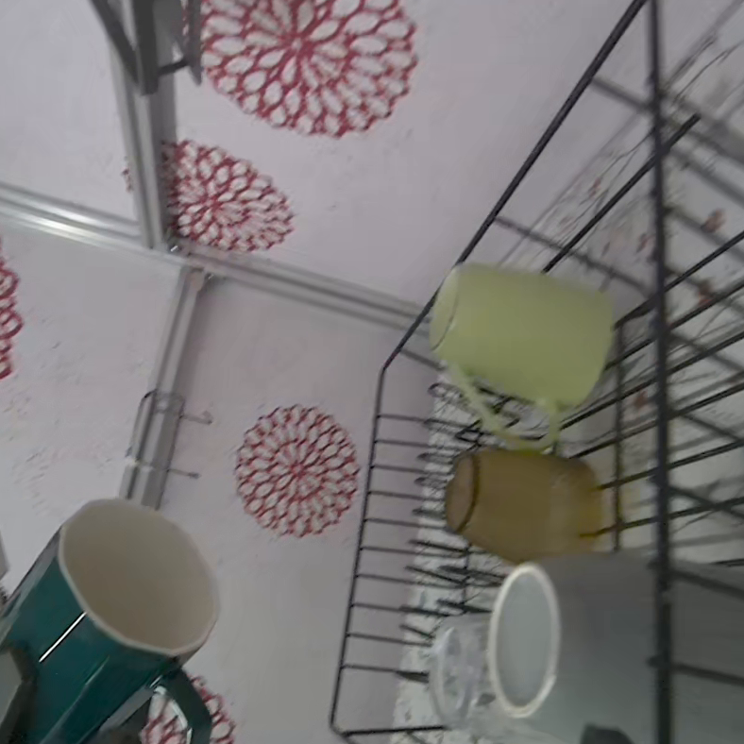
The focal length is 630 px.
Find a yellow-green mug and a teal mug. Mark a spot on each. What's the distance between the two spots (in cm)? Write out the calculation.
Yellow-green mug: pixel (522, 328), depth ≈ 40.5 cm
Teal mug: pixel (107, 618), depth ≈ 26.7 cm
Gap in the image plane ≈ 24.7 cm
Depth gap = 40.5 - 26.7 = 13.8 cm
Straight-line distance = sqrt(gap in the image plane^2 + depth gap^2) = sqrt(24.7^2 + 13.8^2) = 28.3 cm
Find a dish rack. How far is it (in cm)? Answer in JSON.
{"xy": [711, 268], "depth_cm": 37.4}
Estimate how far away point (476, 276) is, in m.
0.41
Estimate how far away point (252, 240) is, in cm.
85.7
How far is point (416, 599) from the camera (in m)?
0.76
